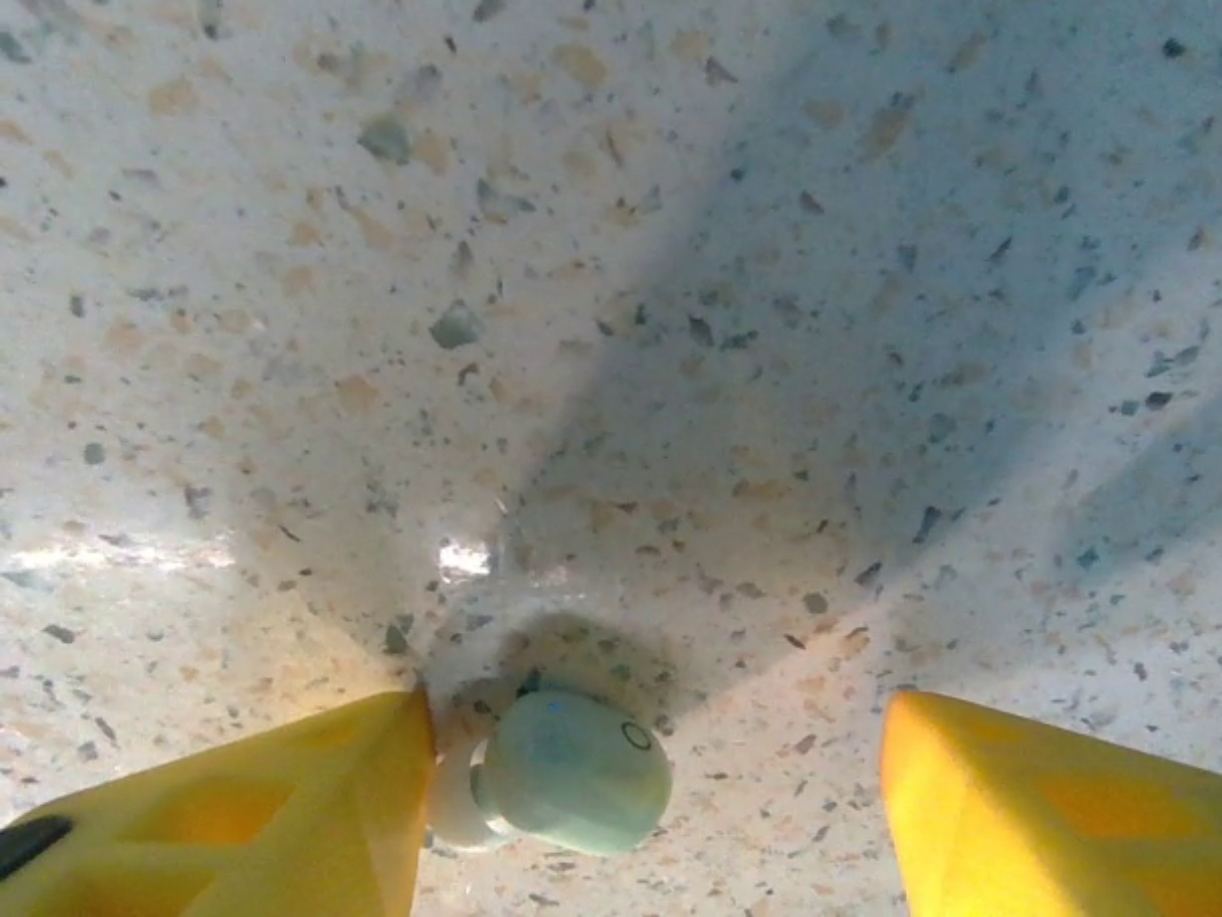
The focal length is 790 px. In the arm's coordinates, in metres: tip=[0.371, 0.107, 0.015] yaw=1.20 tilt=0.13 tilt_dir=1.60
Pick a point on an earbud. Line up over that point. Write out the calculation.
Earbud: at (569, 775)
Where the gripper would land: (657, 734)
Error right in the image ≈ -0.010 m
Error up in the image ≈ 0.005 m (as if seen from straight overhead; perspective puts the point's pixel below the landing spot)
Image right, in the arm's axes = (cos(yaw), sin(yaw)) = (cos(1.20), sin(1.20)) = (0.362, 0.932)
Image up, in the arm's axes = (-sin(yaw), cos(yaw)) = (-0.932, 0.362)
Move = error right × image right + error up × image up = -0.010 × (0.362, 0.932) + 0.005 × (-0.932, 0.362) = (-0.008, -0.008) m
Goal = tip + move = (0.371, 0.107) + (-0.008, -0.008) = (0.363, 0.099) m
Length of the move = √((-0.008)² + (-0.008)²) = 0.011 m
Lined up already (within 0.02 m)? 0.011 < 0.02, so yes
